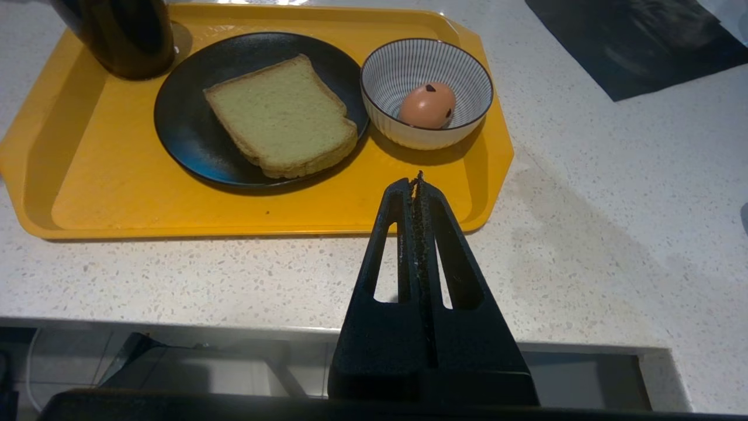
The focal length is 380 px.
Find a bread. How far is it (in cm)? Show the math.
Position in the image: (279, 110)
Opposite edges: (237, 146), (330, 91)
Size in pixels = √((330 − 237)² + (146 − 91)²) = 108 px
Real size ≈ 9.8 cm
Distance from the camera = focal length × real size ÷ size in pixels = 380 × 9.8 ÷ 108 = 34.5 cm
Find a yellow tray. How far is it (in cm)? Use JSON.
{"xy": [100, 186], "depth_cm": 32.5}
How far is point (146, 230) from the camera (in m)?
0.300
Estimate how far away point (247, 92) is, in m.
0.334
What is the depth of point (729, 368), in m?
0.288
